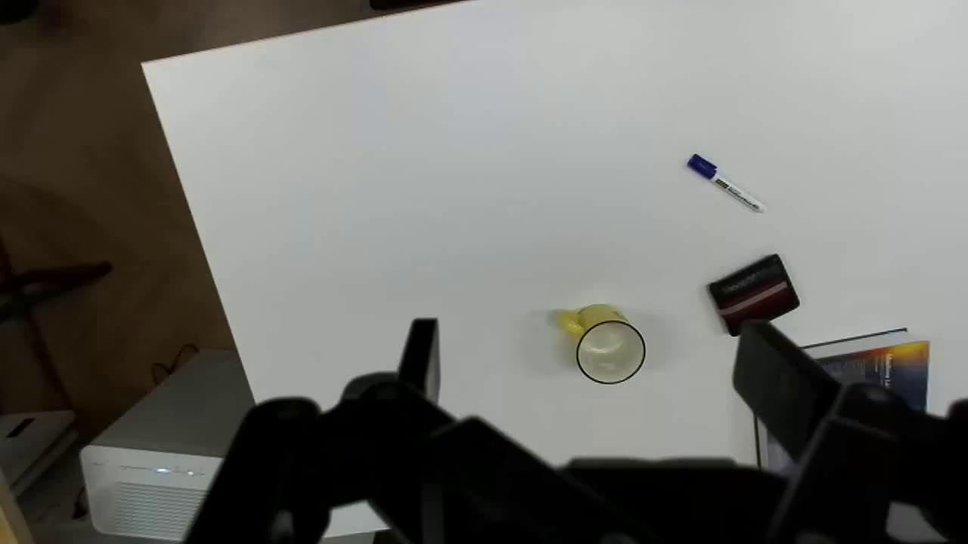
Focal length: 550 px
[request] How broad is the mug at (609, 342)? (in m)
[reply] 0.10 meters
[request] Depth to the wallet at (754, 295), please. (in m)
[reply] 0.81 meters
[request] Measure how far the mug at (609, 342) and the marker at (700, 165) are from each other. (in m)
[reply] 0.29 meters
